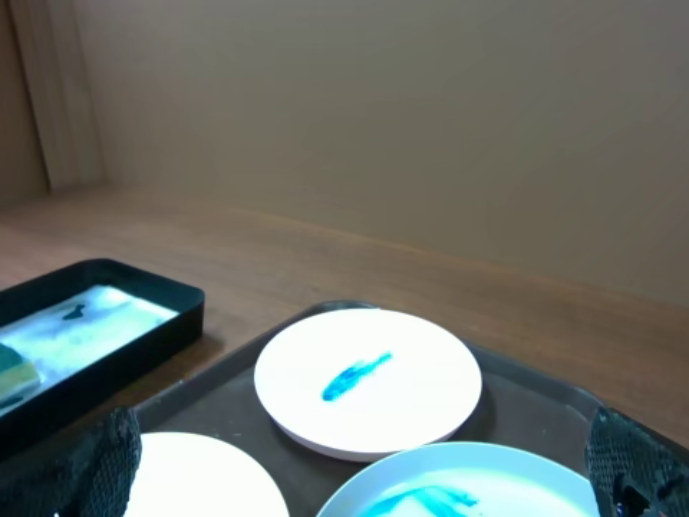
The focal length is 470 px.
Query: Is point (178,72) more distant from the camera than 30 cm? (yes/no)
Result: yes
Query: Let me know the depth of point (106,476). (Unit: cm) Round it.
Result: around 9 cm
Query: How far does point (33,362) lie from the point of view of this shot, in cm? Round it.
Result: around 42 cm
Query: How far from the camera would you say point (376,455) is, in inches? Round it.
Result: around 12 in
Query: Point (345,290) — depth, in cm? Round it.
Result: around 56 cm
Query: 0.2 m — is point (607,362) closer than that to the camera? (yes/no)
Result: no
